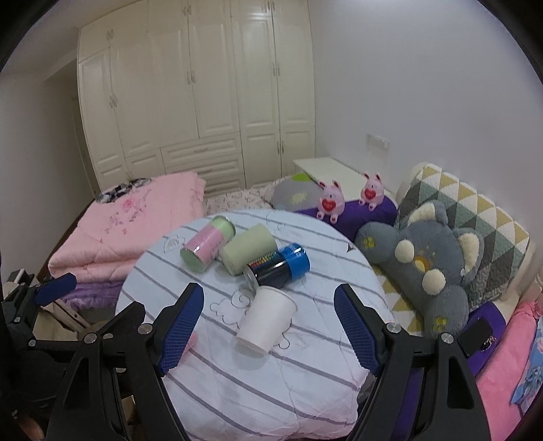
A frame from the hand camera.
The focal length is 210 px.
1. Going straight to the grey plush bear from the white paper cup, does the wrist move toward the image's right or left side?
right
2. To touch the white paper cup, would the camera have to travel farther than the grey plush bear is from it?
no
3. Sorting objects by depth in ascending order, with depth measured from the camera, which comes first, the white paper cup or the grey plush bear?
the white paper cup
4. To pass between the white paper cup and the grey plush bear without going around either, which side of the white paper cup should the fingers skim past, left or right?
right
